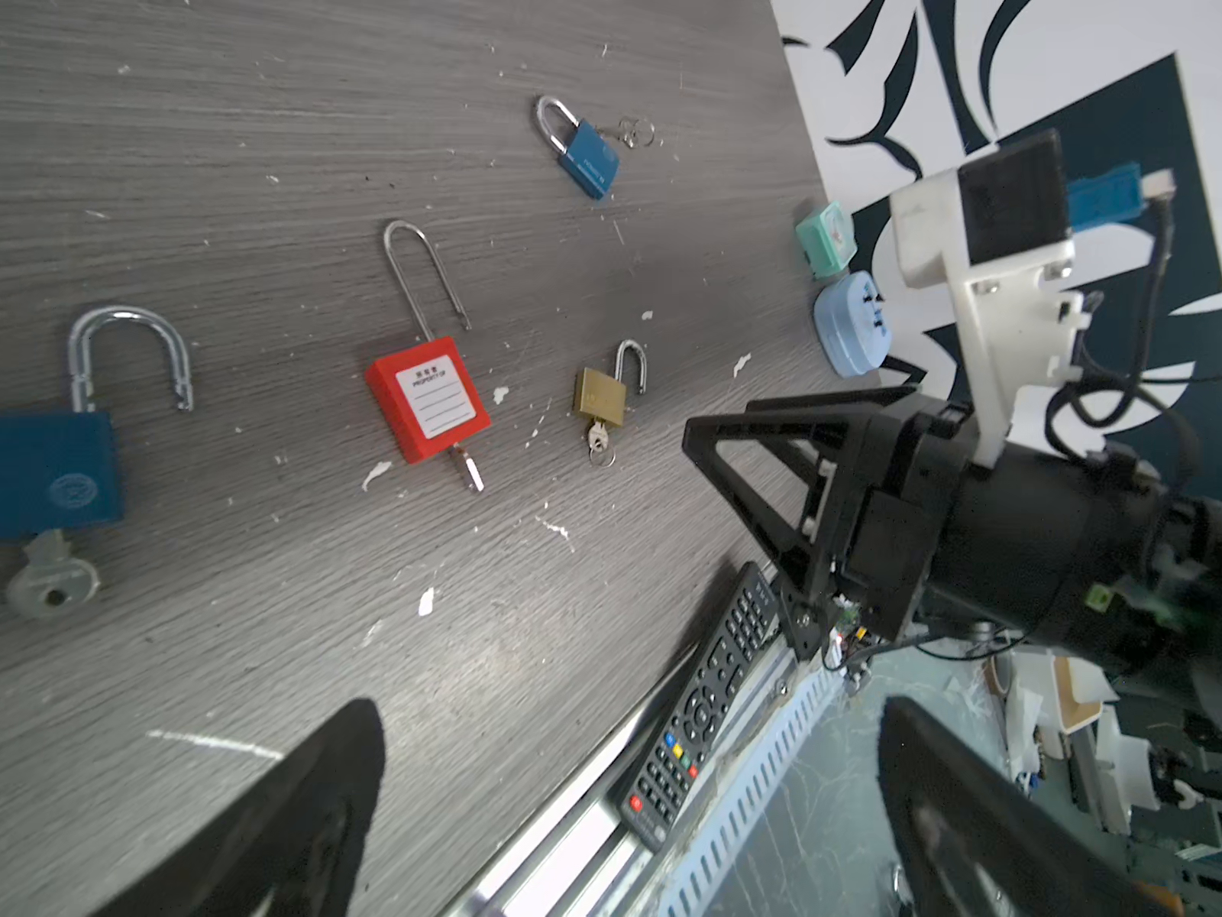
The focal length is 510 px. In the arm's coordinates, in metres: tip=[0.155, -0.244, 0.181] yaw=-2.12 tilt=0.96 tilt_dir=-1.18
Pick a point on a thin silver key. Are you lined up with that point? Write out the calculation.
Thin silver key: at (58, 581)
Spot straight below the gripper: (360, 649)
Error right in the image: about -0.093 m
Error up in the image: about 0.027 m
Image right, in the arm's axes = (cos(yaw), sin(yaw)) = (cos(-2.12), sin(-2.12)) = (-0.522, -0.853)
Image up, in the arm's axes = (-sin(yaw), cos(yaw)) = (0.853, -0.522)
Move = error right * image right + error up * image up = -0.093 * (-0.522, -0.853) + 0.027 * (0.853, -0.522) = (0.072, 0.065) m
New position = tip + move = (0.155, -0.244) + (0.072, 0.065) = (0.227, -0.179) m
Length of the move = sqrt(0.072^2 + 0.065^2) = 0.097 m
Lined up (within 0.02 m)? 0.097 >= 0.02, so no
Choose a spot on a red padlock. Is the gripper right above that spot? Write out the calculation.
Red padlock: at (419, 380)
Spot straight below the gripper: (360, 649)
Error right in the image: about 0.007 m
Error up in the image: about 0.110 m
Image right, in the arm's axes = (cos(yaw), sin(yaw)) = (cos(-2.12), sin(-2.12)) = (-0.522, -0.853)
Image up, in the arm's axes = (-sin(yaw), cos(yaw)) = (0.853, -0.522)
Move = error right * image right + error up * image up = 0.007 * (-0.522, -0.853) + 0.110 * (0.853, -0.522) = (0.090, -0.063) m
New position = tip + move = (0.155, -0.244) + (0.090, -0.063) = (0.245, -0.307) m
Length of the move = sqrt(0.090^2 + (-0.063)^2) = 0.110 m
Lined up (within 0.02 m)? 0.110 >= 0.02, so no
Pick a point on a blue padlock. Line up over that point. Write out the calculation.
Blue padlock: at (593, 163)
Spot straight below the gripper: (360, 649)
Error right in the image: about 0.104 m
Error up in the image: about 0.275 m
Image right, in the arm's axes = (cos(yaw), sin(yaw)) = (cos(-2.12), sin(-2.12)) = (-0.522, -0.853)
Image up, in the arm's axes = (-sin(yaw), cos(yaw)) = (0.853, -0.522)
Move = error right * image right + error up * image up = 0.104 * (-0.522, -0.853) + 0.275 * (0.853, -0.522) = (0.180, -0.232) m
New position = tip + move = (0.155, -0.244) + (0.180, -0.232) = (0.335, -0.476) m
Length of the move = sqrt(0.180^2 + (-0.232)^2) = 0.294 m
Lined up before the move (within 0.02 m)? 0.294 >= 0.02, so no
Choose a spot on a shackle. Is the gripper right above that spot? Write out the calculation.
Shackle: at (109, 313)
Spot straight below the gripper: (360, 649)
Error right in the image: about -0.097 m
Error up in the image: about 0.112 m
Image right, in the arm's axes = (cos(yaw), sin(yaw)) = (cos(-2.12), sin(-2.12)) = (-0.522, -0.853)
Image up, in the arm's axes = (-sin(yaw), cos(yaw)) = (0.853, -0.522)
Move = error right * image right + error up * image up = -0.097 * (-0.522, -0.853) + 0.112 * (0.853, -0.522) = (0.146, 0.024) m
New position = tip + move = (0.155, -0.244) + (0.146, 0.024) = (0.301, -0.220) m
Length of the move = sqrt(0.146^2 + 0.024^2) = 0.148 m
Lined up (within 0.02 m)? 0.148 >= 0.02, so no
